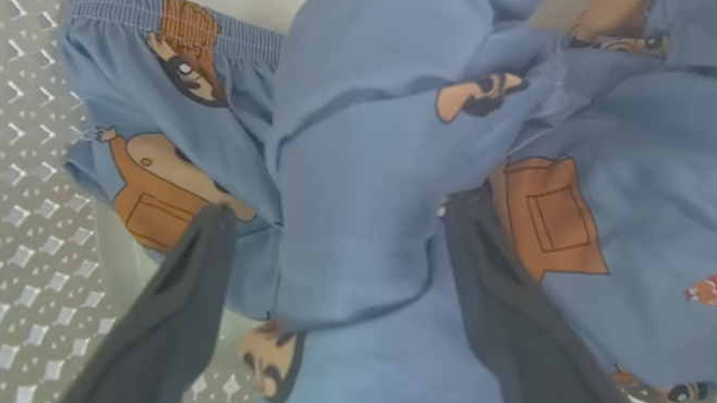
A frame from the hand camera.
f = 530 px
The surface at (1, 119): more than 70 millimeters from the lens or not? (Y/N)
Y.

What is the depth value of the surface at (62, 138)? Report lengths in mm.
Estimated at 169 millimeters.

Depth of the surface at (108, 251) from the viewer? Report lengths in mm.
It's about 190 millimeters away.

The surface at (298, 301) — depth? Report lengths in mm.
Estimated at 113 millimeters.

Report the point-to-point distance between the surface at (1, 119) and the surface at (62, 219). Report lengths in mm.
I get 39 millimeters.

